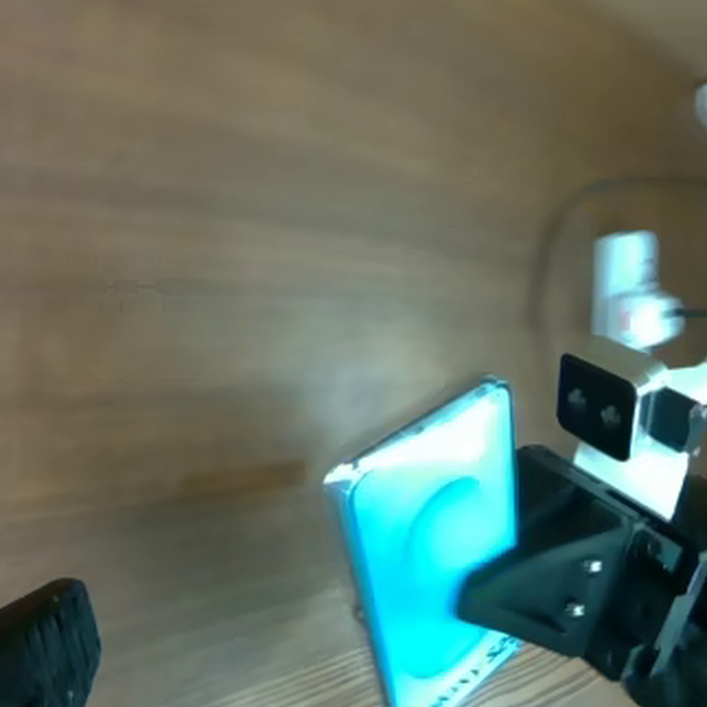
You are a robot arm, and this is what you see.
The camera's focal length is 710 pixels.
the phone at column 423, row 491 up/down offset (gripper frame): down 67 millimetres
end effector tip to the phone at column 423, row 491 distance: 137 millimetres
